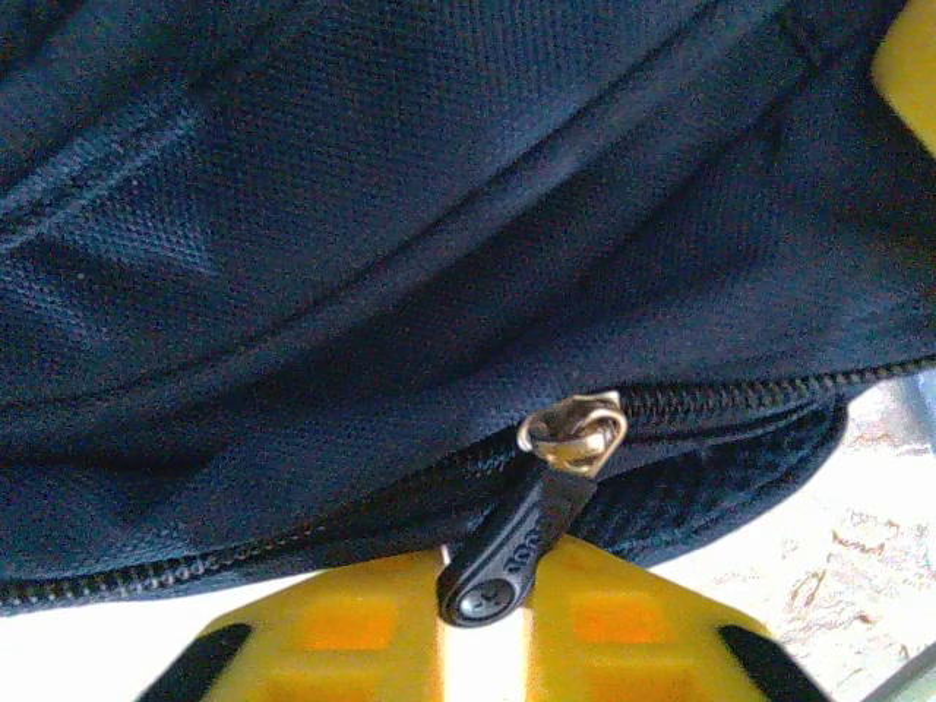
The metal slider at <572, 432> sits 8 centimeters from the camera.
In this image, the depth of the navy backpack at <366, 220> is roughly 7 centimeters.
